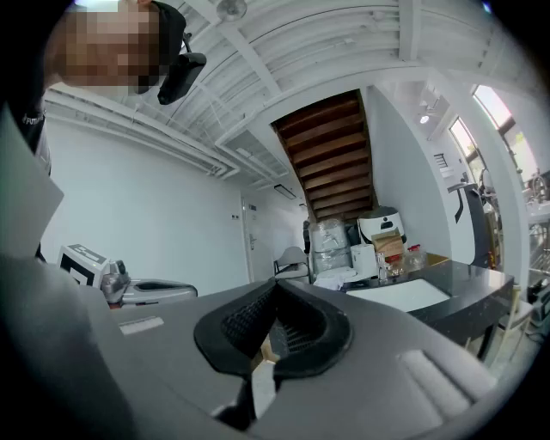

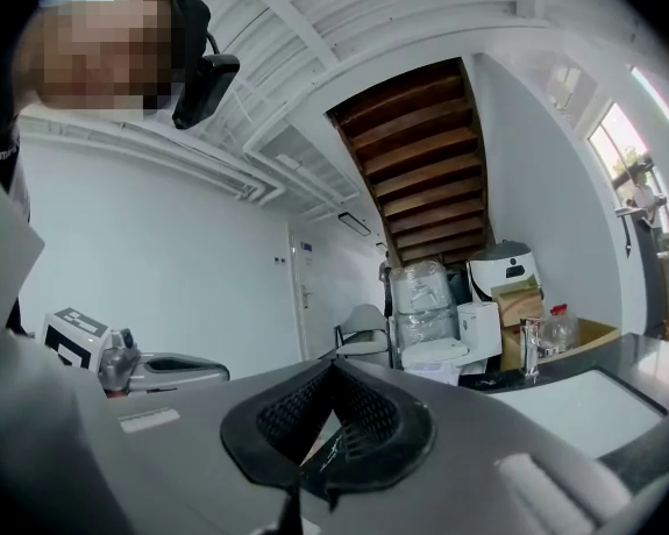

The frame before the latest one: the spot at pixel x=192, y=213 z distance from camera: 1.81 m
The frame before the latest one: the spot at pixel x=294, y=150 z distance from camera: 1.94 m
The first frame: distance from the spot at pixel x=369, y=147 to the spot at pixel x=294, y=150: 1.18 m
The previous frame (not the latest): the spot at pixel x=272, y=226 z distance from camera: 3.66 m
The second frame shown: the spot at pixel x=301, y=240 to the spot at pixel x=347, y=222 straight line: 0.98 m
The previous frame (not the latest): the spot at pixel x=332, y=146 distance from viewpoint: 1.74 m
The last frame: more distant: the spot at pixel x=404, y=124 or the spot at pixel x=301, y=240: The spot at pixel x=301, y=240
